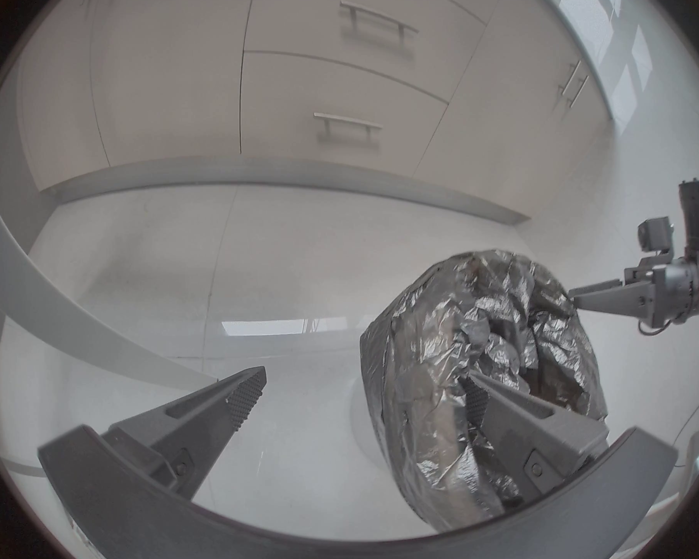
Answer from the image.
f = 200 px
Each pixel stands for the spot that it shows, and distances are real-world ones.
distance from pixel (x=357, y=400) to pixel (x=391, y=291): 23 cm
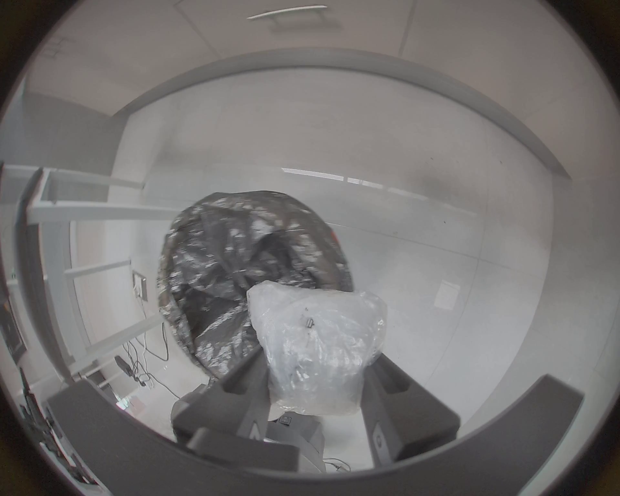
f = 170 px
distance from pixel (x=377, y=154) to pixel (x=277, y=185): 25 cm
